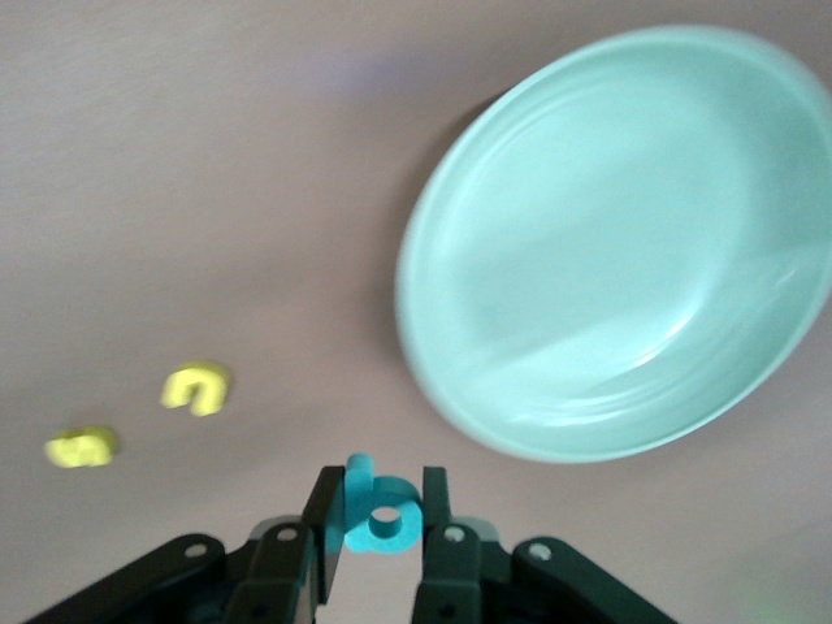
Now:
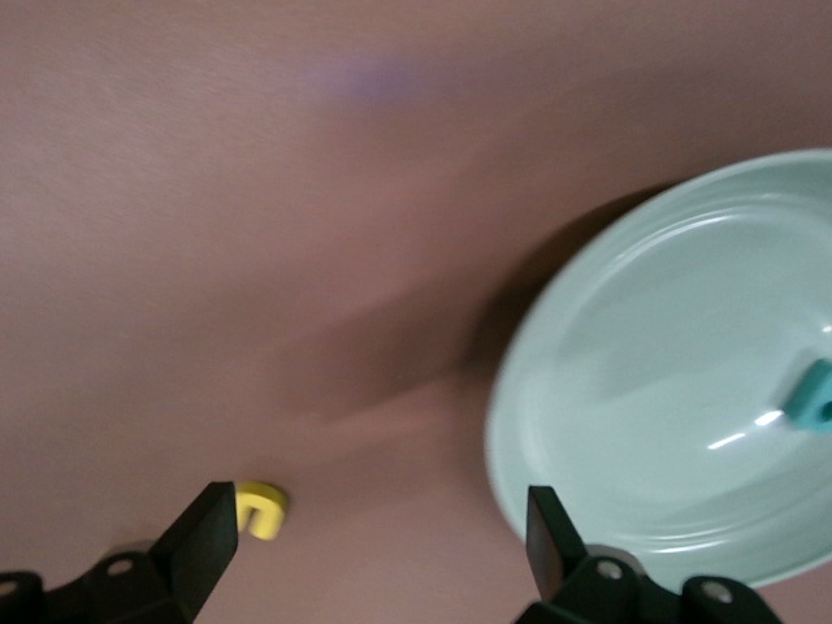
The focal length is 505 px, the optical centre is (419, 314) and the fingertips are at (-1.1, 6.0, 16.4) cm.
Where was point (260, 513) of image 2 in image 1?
[203, 387]
